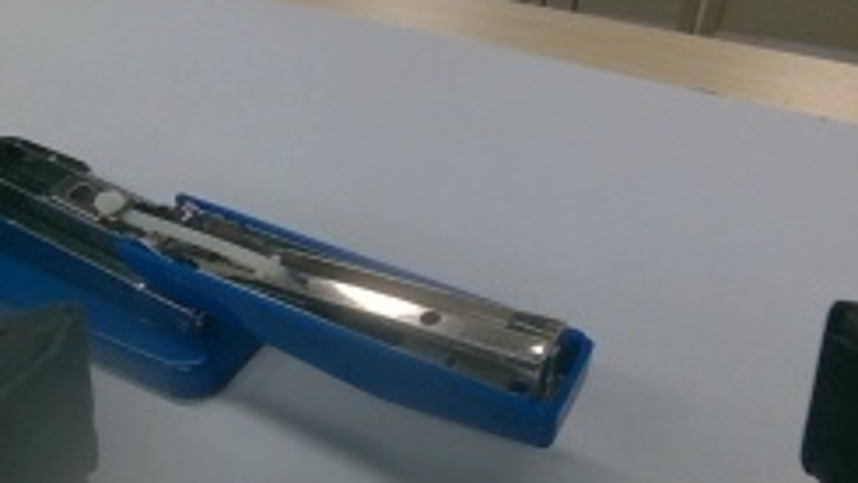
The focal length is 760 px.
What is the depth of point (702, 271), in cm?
22.2
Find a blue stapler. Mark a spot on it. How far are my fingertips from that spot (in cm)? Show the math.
Where the fingertips would meet: at (437, 323), depth ≈ 11.2 cm
Blue stapler: at (194, 281), depth ≈ 18.1 cm
Ahead = object depth − fingertip depth = 18.1 − 11.2 = 6.9 cm
Right of the fingertips ≈ -5.2 cm
Down from the fingertips ≈ -0.6 cm
Straight-line distance = √(ahead² + right² + down²) = √(6.9² + (-5.2)² + (-0.6)²) = 8.7 cm
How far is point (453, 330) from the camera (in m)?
0.154
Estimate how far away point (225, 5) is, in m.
0.373
